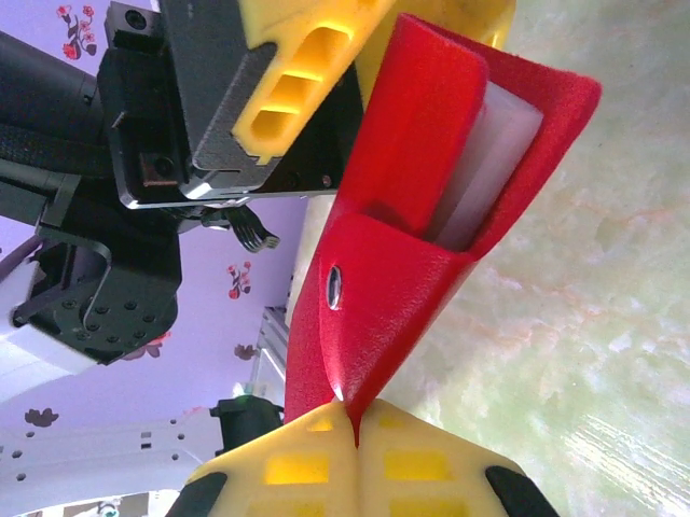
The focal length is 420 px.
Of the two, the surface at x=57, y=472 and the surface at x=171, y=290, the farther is the surface at x=57, y=472.
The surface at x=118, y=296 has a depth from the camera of 21.3cm.
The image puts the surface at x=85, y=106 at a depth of 16.9cm.
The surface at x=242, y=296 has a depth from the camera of 73.5cm.
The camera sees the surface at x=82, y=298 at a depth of 21.3cm.
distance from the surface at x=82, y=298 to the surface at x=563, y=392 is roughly 28.7cm
